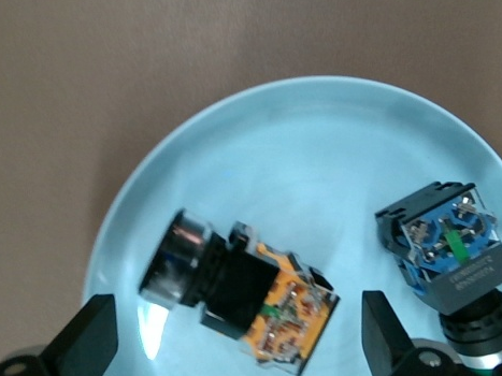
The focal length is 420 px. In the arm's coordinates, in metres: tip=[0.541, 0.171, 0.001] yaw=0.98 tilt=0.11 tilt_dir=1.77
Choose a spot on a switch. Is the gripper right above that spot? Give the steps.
Switch: at (243, 294)
Spot straight below the gripper: (241, 301)
Offset right in the picture ≈ 0.001 m
Offset up in the picture ≈ 0.008 m
Picture right, in the arm's axes = (cos(yaw), sin(yaw)) = (cos(0.98), sin(0.98)) = (0.557, 0.830)
Picture up, in the arm's axes = (-sin(yaw), cos(yaw)) = (-0.830, 0.557)
Move = offset right × picture right + offset up × picture up = 0.001 × (0.557, 0.830) + 0.008 × (-0.830, 0.557) = (-0.006, 0.005) m
New position = tip + move = (0.541, 0.171) + (-0.006, 0.005) = (0.535, 0.176) m
Distance to move = √((-0.006)² + 0.005²) = 0.008 m
Lined up (within 0.02 m)? 0.008 < 0.02, so yes
